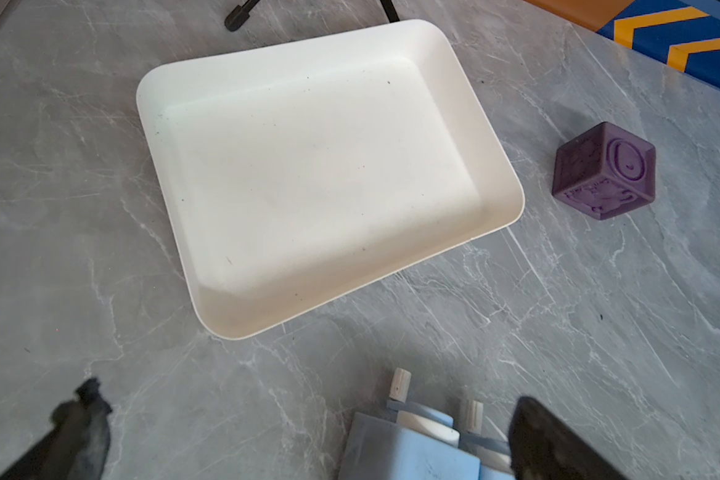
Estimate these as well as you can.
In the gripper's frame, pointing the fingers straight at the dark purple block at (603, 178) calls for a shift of 0.250 metres right and 0.067 metres down.
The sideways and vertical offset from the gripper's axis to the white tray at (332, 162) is 0.015 metres right and 0.054 metres down.
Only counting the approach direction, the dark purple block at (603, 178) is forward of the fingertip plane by 0.259 metres.
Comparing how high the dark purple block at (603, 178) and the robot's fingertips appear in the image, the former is higher.
